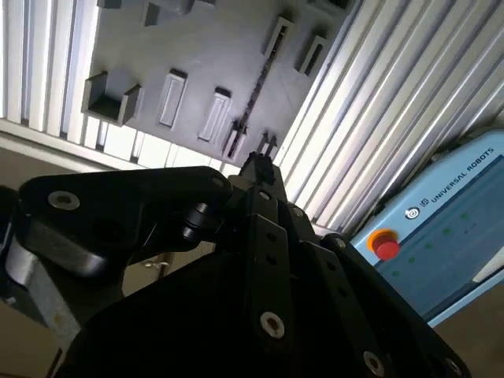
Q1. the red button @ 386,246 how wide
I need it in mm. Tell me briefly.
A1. The red button @ 386,246 measures 27mm across.

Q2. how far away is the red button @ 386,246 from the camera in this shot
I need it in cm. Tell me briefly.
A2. The red button @ 386,246 appears at a camera distance of 36.1cm.

